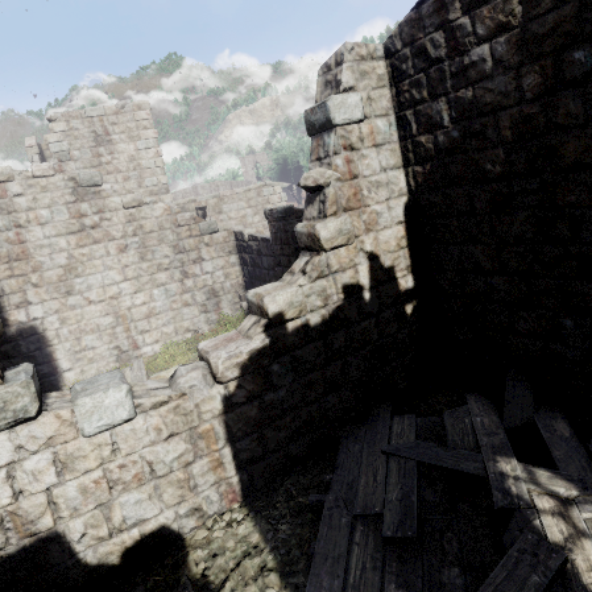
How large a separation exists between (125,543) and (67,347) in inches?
367

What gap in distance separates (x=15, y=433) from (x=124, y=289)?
9.56 meters

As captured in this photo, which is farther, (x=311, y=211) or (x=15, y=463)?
(x=311, y=211)

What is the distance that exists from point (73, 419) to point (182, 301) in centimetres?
999

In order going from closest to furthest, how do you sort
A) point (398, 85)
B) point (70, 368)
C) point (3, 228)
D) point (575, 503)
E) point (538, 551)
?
point (538, 551), point (575, 503), point (398, 85), point (3, 228), point (70, 368)

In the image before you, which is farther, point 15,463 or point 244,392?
point 244,392

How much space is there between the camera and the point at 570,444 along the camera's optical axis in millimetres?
5697

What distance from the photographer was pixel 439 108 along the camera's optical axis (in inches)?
259

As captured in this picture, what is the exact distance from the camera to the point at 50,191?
12.6 meters

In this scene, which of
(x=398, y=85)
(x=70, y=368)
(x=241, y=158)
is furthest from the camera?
(x=241, y=158)

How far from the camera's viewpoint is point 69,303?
13221 mm

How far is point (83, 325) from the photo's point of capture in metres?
13.5

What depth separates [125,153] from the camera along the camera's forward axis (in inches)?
700

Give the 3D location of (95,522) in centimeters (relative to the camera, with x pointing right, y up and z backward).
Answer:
(-257, -287, -553)

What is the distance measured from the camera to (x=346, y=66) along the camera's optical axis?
6.75 meters

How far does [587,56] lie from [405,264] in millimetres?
3941

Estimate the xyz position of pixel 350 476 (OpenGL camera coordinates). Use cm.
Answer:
(74, -248, -618)

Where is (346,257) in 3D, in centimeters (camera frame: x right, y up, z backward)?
(83, 67, -712)

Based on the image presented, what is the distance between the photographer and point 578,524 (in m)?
4.67

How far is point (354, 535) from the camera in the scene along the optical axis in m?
5.23

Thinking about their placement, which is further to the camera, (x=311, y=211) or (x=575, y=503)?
(x=311, y=211)

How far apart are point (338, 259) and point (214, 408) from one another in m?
3.04

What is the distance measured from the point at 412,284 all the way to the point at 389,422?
8.15 ft
